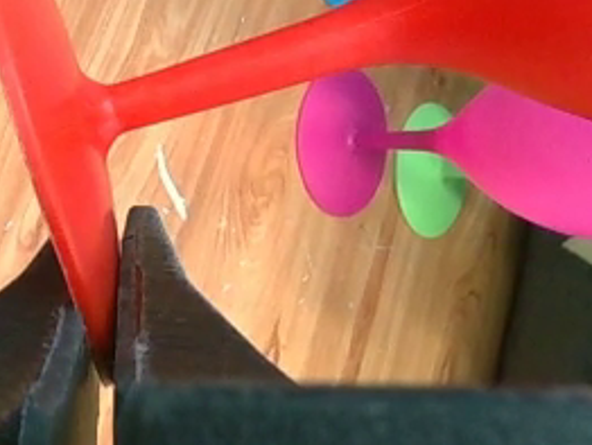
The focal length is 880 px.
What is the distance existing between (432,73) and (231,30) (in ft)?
0.54

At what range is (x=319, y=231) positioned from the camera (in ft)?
1.42

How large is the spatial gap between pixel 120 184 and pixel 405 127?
0.20 m

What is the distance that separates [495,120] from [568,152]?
0.04 meters

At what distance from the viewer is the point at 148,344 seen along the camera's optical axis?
3.41 inches

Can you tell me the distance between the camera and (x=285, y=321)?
416 mm

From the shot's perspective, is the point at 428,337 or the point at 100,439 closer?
the point at 100,439

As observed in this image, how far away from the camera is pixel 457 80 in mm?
526

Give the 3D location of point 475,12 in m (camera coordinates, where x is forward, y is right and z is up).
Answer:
(0.122, 0.024, 0.029)

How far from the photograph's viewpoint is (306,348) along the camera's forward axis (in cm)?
42.9

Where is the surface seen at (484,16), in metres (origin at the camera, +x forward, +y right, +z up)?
(0.122, 0.025, 0.028)

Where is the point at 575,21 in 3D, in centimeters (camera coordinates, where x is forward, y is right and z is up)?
(11.8, 3.6, 2.6)

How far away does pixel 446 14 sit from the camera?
0.12 m

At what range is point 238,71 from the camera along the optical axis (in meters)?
0.13

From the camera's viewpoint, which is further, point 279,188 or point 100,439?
point 279,188

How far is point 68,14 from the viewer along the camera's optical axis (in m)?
0.30

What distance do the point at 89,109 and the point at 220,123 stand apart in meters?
0.25

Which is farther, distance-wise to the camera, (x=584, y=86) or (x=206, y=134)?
(x=206, y=134)

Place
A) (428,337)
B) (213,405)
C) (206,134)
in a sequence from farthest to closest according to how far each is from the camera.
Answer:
(428,337) → (206,134) → (213,405)

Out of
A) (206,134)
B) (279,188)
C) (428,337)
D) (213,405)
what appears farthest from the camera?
(428,337)

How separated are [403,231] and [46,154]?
0.40 meters

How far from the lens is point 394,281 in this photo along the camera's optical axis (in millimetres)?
486

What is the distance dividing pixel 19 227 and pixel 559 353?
0.32 metres
